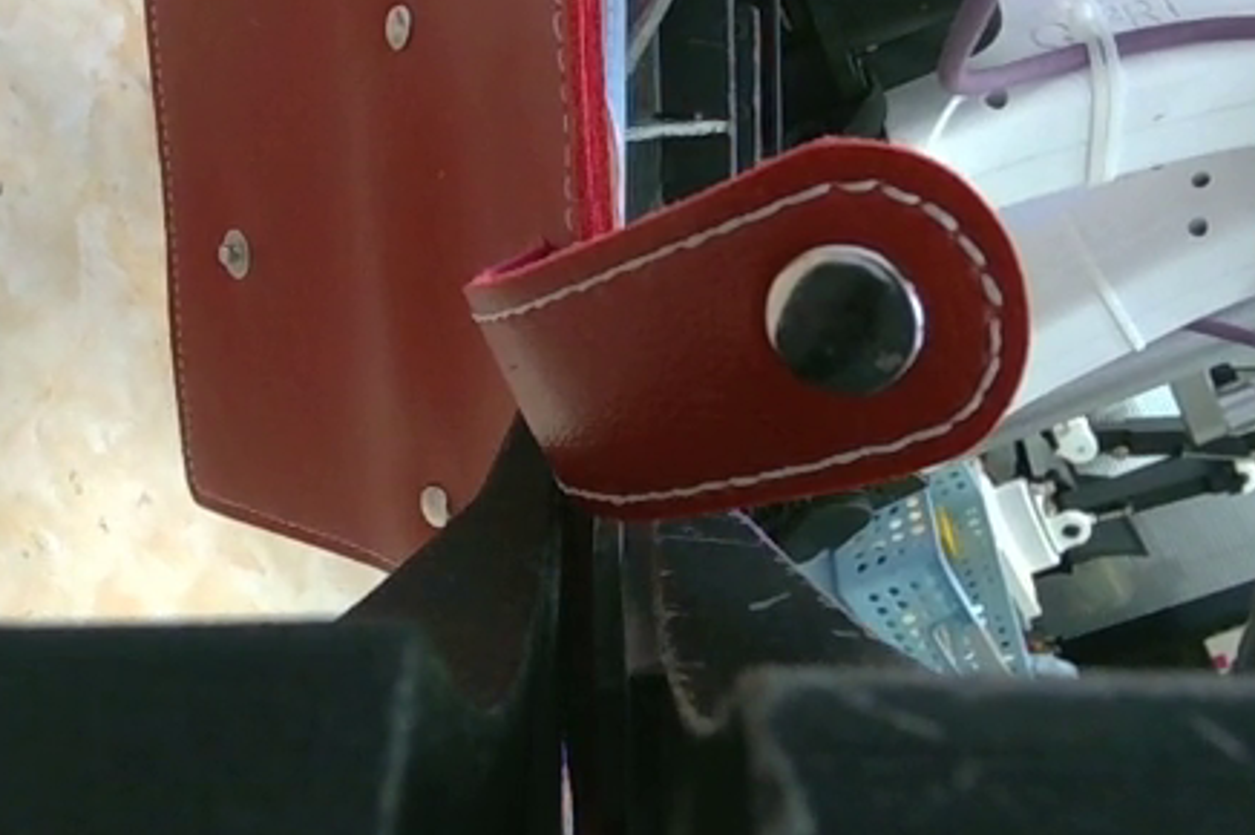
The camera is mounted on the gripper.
Input: For a two-finger grasp, how wide is the dark snap near (801, 335)? Reply in plain English.
Output: Around 0.011 meters across.
Input: Let me know the depth of the dark snap near (801, 335). Reply in plain English.
Output: Approximately 0.087 meters.
